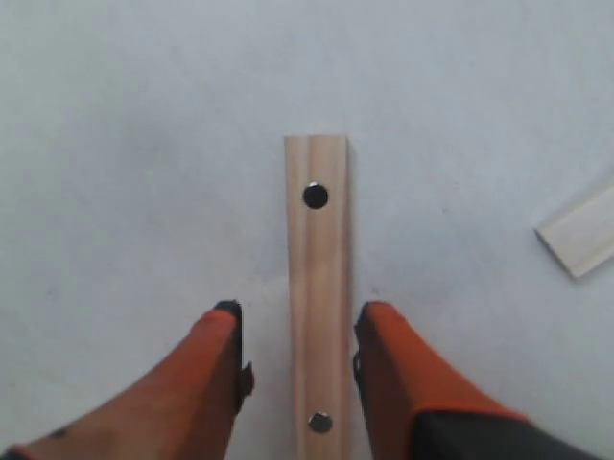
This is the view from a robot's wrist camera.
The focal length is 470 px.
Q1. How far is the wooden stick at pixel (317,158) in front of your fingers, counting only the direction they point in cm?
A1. 3.2 centimeters

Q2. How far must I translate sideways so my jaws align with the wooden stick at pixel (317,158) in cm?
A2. Right by 0.4 centimeters

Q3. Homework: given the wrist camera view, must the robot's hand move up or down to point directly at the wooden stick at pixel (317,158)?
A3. Up

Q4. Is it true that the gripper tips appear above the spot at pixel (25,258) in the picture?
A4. No

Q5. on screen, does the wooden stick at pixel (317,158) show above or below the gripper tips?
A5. Above

